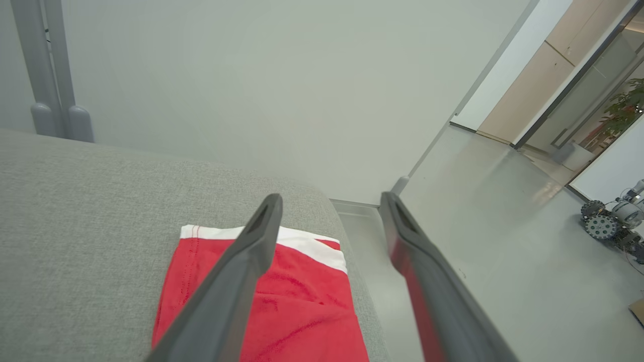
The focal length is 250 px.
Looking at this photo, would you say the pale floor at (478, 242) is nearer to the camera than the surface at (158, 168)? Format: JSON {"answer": false}
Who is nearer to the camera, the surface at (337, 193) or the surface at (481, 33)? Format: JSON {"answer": "surface at (481, 33)"}
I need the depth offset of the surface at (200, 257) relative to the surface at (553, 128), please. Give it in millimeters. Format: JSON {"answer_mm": -3326}
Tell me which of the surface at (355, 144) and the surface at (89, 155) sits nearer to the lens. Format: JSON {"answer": "surface at (89, 155)"}
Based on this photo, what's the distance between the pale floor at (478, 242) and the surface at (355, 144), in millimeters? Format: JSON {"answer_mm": 1042}
